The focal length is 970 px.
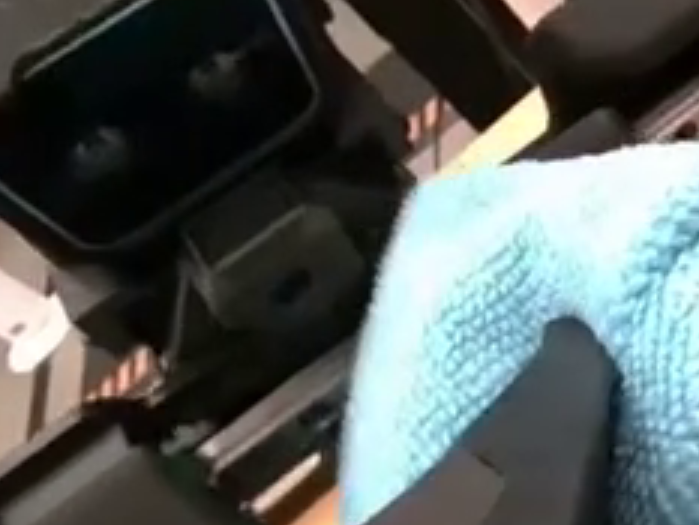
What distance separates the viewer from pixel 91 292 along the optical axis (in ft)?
0.536

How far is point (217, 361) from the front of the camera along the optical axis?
164 millimetres

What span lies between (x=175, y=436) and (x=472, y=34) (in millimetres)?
801

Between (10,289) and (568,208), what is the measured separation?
347.4 centimetres

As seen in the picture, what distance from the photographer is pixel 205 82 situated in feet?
0.480

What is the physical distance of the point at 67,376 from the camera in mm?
3153

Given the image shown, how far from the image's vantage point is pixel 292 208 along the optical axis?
158 mm

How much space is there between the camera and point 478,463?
70mm

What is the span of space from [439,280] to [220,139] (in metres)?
0.056

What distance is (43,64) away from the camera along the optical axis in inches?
5.21

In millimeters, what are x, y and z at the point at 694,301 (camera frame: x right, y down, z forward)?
(30, 4, 82)

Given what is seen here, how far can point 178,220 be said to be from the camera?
16.0 cm

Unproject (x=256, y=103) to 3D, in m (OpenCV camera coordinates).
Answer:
(-0.013, -0.024, 0.154)

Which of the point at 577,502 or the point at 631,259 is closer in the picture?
the point at 577,502

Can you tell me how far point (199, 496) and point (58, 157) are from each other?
5.2cm

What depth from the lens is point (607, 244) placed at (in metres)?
0.091

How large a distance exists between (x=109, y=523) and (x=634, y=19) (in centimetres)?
10.6

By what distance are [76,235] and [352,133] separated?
0.145 ft

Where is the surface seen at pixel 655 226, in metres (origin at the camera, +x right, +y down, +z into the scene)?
(0.028, -0.003, 0.087)
